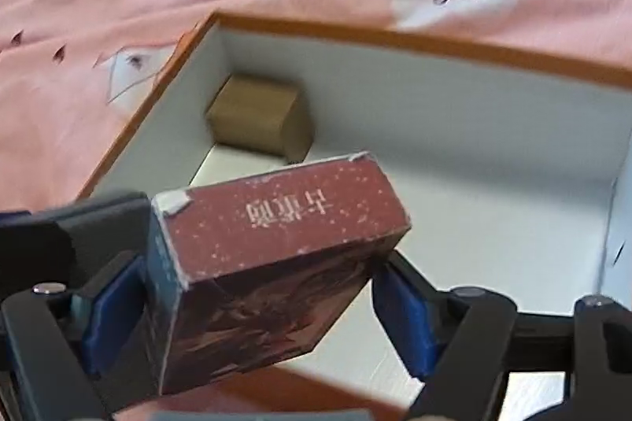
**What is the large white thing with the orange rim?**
It is an open box or tray with white inner walls.

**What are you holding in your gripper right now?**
A dark red printed box.

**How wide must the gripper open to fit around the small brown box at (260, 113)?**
5.7 cm

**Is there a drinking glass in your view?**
No, there isn't.

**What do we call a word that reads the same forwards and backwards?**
A word that reads the same in both directions is called a palindrome.

